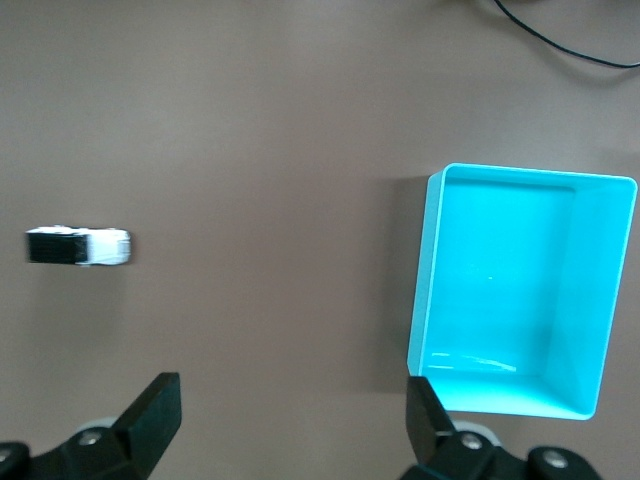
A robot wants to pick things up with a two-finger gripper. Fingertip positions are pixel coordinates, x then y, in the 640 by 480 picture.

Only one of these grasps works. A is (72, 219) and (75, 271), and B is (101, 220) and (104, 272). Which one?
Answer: A

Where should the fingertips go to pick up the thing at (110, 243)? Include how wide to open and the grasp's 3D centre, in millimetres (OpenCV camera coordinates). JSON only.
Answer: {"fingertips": [[69, 268], [74, 222]], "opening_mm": 63, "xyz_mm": [-335, 6, 514]}

